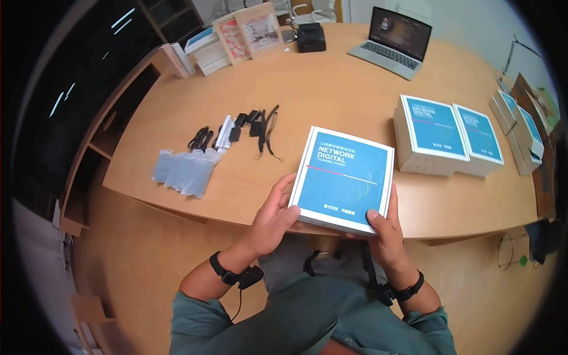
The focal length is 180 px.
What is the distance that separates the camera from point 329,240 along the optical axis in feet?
3.51

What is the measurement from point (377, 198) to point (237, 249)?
270mm

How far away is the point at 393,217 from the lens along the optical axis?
285mm

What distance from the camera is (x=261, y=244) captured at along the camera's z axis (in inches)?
11.58

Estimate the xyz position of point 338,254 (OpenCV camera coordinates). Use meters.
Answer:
(0.280, 0.424, 0.943)

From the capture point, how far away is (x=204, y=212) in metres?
0.48

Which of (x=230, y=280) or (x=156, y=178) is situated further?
(x=156, y=178)

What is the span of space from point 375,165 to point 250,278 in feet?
1.12

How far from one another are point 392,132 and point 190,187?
595mm

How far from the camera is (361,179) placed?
0.31m

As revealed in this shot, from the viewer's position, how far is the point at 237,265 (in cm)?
30.7

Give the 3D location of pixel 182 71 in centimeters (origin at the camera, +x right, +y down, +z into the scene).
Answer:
(-67.5, -68.4, 84.8)

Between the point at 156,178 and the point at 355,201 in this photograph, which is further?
the point at 156,178

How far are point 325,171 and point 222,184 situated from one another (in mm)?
308

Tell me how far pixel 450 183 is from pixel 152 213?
6.830ft

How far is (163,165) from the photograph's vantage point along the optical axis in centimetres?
50.6

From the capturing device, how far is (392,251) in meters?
0.26

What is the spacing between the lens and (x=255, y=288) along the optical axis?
1.939 ft

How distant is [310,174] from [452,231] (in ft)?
1.54

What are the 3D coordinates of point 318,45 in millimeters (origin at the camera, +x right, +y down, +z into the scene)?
(133, -602, 647)
